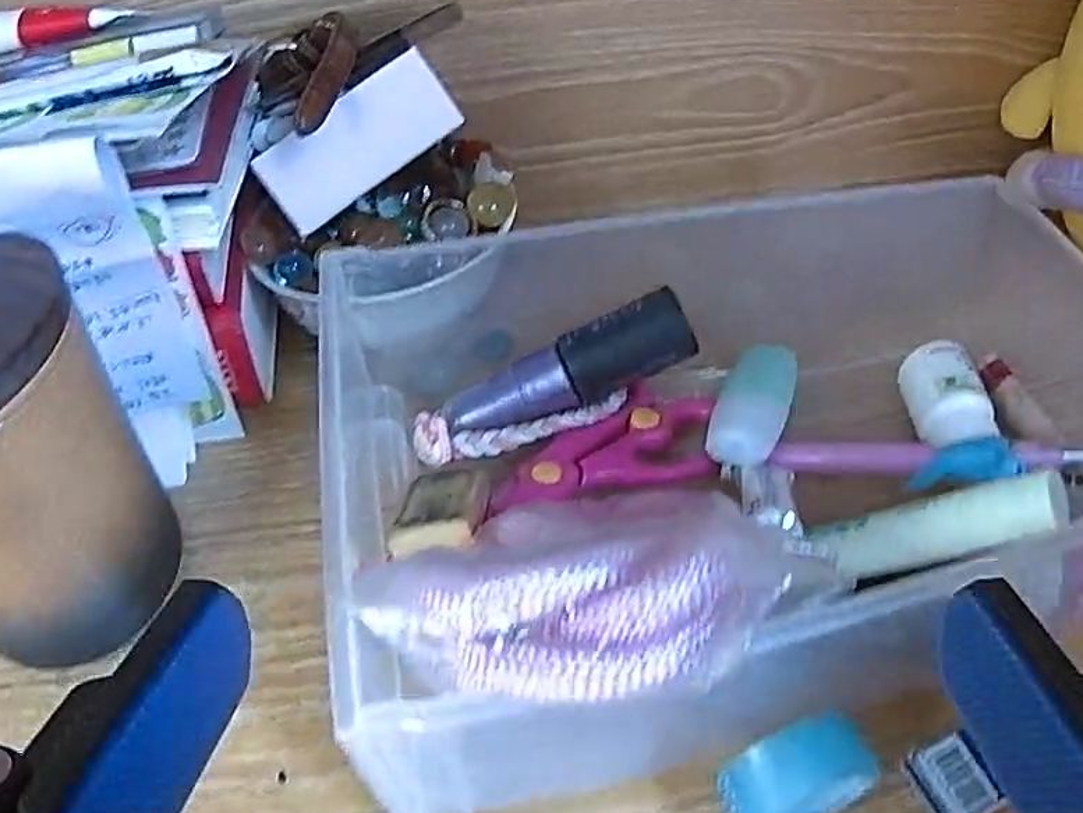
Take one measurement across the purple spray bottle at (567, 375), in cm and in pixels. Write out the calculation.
Actual size ~ 8.7 cm
Opposite edges: (453, 433), (685, 317)
Size in pixels = sqrt((685 - 453)**2 + (433 - 317)**2) = 259 px
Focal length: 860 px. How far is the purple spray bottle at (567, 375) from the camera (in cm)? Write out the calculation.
Depth = focal length * actual size / size in pixels = 860 * 8.7 / 259 = 28.9 cm
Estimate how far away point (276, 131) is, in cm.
28.5
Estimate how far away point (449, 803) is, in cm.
18.9
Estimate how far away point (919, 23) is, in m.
0.389
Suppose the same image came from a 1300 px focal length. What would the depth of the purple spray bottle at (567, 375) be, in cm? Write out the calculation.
Depth = focal length * actual size / size in pixels = 1300 * 8.7 / 259 = 43.7 cm
